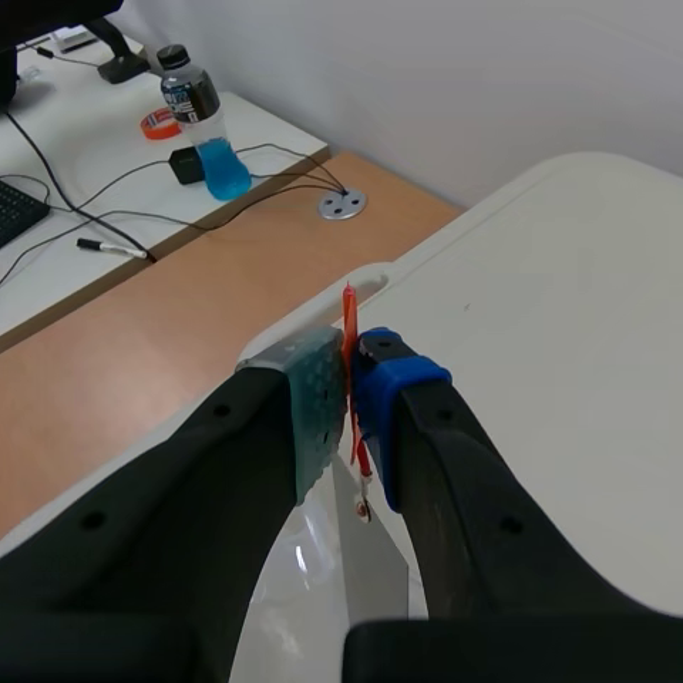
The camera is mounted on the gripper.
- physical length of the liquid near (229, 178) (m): 0.092
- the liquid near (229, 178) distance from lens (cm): 87.9
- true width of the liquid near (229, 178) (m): 0.060
